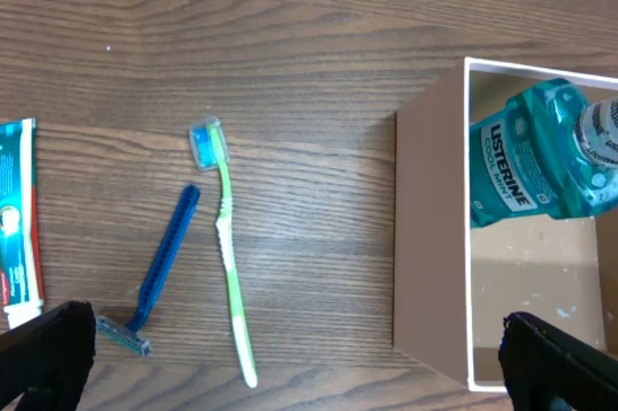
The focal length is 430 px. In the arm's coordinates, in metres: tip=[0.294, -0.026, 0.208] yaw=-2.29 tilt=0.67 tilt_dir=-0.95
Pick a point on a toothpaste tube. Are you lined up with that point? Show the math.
Toothpaste tube: pixel (9, 135)
Where the gripper would land if lowered vertically: (239, 282)
Gap right in the picture ≈ -0.159 m
Gap up in the picture ≈ 0.095 m
Picture right, in the arm's axes = (cos(yaw), sin(yaw)) = (cos(-2.29), sin(-2.29)) = (-0.659, -0.752)
Picture up, in the arm's axes = (-sin(yaw), cos(yaw)) = (0.752, -0.659)
Move = gap right × picture right + gap up × picture up = -0.159 × (-0.659, -0.752) + 0.095 × (0.752, -0.659) = (0.176, 0.057) m
New position = tip + move = (0.294, -0.026) + (0.176, 0.057) = (0.470, 0.031) m
Distance to move = √(0.176² + 0.057²) = 0.185 m
Lined up (within 0.02 m)? 0.185 ≥ 0.02, so no
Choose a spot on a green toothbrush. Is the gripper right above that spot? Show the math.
Green toothbrush: pixel (205, 133)
Where the gripper would land if lowered vertically: (239, 282)
Gap right in the picture ≈ -0.029 m
Gap up in the picture ≈ 0.104 m
Picture right, in the arm's axes = (cos(yaw), sin(yaw)) = (cos(-2.29), sin(-2.29)) = (-0.659, -0.752)
Picture up, in the arm's axes = (-sin(yaw), cos(yaw)) = (0.752, -0.659)
Move = gap right × picture right + gap up × picture up = -0.029 × (-0.659, -0.752) + 0.104 × (0.752, -0.659) = (0.097, -0.047) m
New position = tip + move = (0.294, -0.026) + (0.097, -0.047) = (0.391, -0.073) m
Distance to move = √(0.097² + (-0.047)²) = 0.108 m
Lined up (within 0.02 m)? 0.108 ≥ 0.02, so no
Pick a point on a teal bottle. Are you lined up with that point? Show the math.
Teal bottle: pixel (552, 147)
Where the gripper would land if lowered vertically: (239, 282)
Gap right in the picture ≈ 0.146 m
Gap up in the picture ≈ 0.071 m
Picture right, in the arm's axes = (cos(yaw), sin(yaw)) = (cos(-2.29), sin(-2.29)) = (-0.659, -0.752)
Picture up, in the arm's axes = (-sin(yaw), cos(yaw)) = (0.752, -0.659)
Move = gap right × picture right + gap up × picture up = 0.146 × (-0.659, -0.752) + 0.071 × (0.752, -0.659) = (-0.043, -0.157) m
New position = tip + move = (0.294, -0.026) + (-0.043, -0.157) = (0.251, -0.183) m
Distance to move = √((-0.043)² + (-0.157)²) = 0.163 m
Lined up (within 0.02 m)? 0.163 ≥ 0.02, so no
